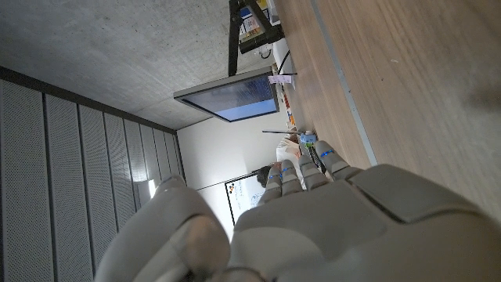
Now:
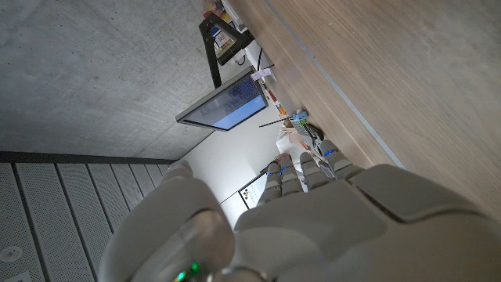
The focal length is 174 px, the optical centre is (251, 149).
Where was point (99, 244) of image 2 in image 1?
[66, 190]
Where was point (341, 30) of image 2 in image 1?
[409, 77]
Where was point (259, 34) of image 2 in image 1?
[291, 35]
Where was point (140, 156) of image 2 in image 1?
[137, 114]
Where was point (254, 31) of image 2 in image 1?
[286, 29]
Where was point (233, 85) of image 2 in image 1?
[249, 80]
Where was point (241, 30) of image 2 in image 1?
[273, 22]
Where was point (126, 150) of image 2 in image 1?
[123, 104]
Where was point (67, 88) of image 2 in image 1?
[72, 18]
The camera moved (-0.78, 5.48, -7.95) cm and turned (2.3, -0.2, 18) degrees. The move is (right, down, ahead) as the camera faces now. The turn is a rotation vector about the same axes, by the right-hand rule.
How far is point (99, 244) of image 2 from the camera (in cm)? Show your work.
Match in image 1: (66, 190)
Lens distortion: small, but non-square pixels can throw off triangulation
Estimated depth ≈ 122.8 cm
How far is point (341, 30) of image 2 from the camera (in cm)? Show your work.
Match in image 1: (409, 77)
Lens distortion: small, but non-square pixels can throw off triangulation
Estimated depth ≈ 22.8 cm
